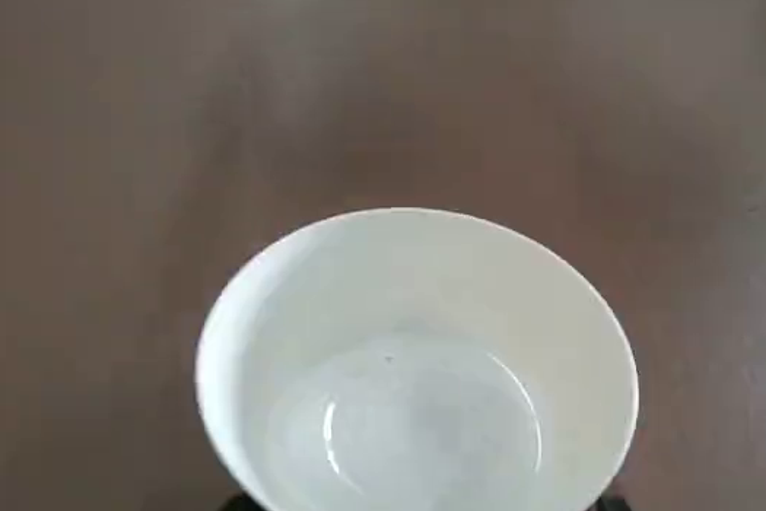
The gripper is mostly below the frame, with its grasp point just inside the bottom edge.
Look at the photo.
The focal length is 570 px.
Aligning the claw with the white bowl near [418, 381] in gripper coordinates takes 0.8 centimetres left and 2.4 centimetres up.
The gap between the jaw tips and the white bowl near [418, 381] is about 5.2 centimetres.
